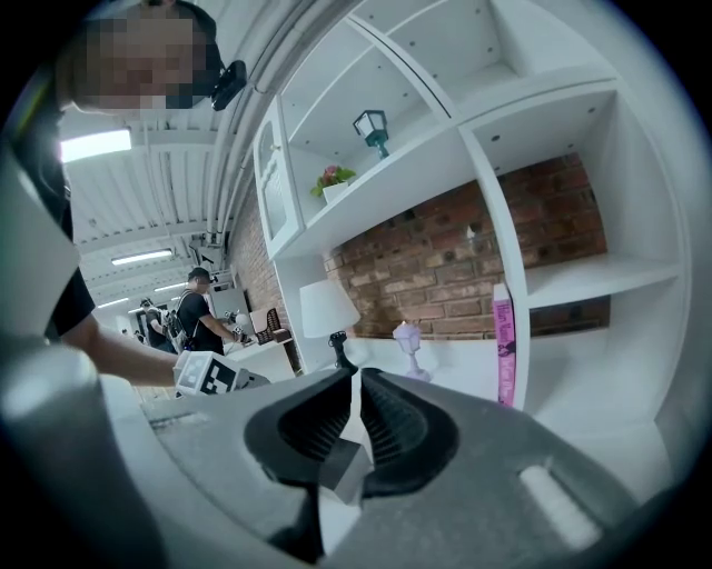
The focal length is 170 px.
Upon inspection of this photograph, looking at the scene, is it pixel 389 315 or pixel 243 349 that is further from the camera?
pixel 243 349

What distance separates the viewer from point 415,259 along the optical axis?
57.7 centimetres

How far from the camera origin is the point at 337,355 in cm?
61.1

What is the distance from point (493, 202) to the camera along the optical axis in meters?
0.17

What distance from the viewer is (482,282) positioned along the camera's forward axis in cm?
44.3

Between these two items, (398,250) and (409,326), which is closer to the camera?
(409,326)

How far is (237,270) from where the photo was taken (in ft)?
9.15

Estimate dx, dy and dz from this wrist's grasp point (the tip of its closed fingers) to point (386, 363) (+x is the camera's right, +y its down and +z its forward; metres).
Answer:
(0.119, 0.259, 0.499)

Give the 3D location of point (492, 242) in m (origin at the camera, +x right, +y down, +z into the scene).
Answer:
(0.390, -0.117, 0.404)

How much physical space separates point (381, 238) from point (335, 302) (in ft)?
1.03

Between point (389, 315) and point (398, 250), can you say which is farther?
point (389, 315)

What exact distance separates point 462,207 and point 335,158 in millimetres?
503

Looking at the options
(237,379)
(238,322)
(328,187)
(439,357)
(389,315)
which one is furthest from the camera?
(238,322)

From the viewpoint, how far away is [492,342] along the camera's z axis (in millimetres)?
376

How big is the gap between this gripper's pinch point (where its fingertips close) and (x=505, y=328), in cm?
28.2

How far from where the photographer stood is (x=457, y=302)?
50.6 centimetres

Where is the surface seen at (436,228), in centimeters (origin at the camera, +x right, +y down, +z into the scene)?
(25.8, -17.8, 50.5)

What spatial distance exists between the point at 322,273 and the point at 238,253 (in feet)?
8.38

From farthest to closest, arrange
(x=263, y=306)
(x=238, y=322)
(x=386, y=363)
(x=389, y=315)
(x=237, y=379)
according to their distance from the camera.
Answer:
(x=263, y=306) → (x=238, y=322) → (x=389, y=315) → (x=386, y=363) → (x=237, y=379)

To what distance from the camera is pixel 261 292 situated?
188.2 centimetres

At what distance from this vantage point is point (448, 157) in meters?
0.24

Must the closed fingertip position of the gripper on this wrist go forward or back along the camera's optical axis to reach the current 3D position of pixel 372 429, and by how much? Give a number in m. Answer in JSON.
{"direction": "back", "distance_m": 0.019}

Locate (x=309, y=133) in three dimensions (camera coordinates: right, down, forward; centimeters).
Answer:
(-15.3, -48.1, 42.5)

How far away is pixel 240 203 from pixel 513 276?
2.86m

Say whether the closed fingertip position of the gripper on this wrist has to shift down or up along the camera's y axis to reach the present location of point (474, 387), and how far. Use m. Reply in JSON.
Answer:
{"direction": "down", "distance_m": 0.213}

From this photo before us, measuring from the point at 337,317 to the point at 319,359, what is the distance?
1.022ft

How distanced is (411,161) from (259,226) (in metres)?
1.76
